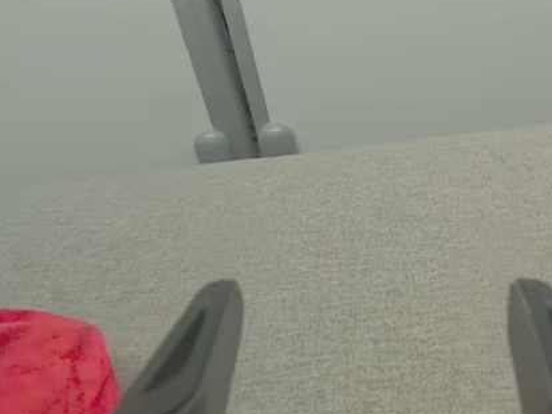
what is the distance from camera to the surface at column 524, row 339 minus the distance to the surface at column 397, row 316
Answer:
Close to -15.3 cm.
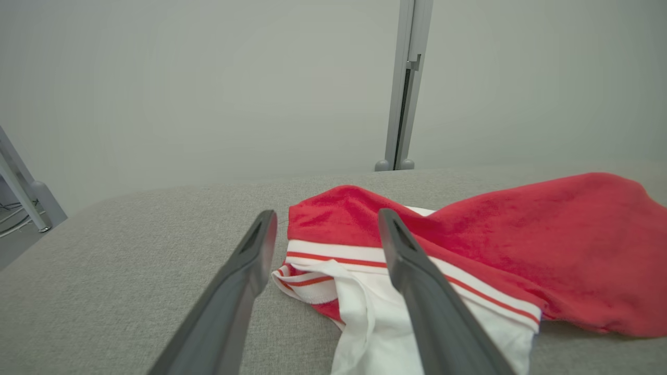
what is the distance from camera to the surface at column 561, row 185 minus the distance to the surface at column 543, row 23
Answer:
Close to -37.5 cm.
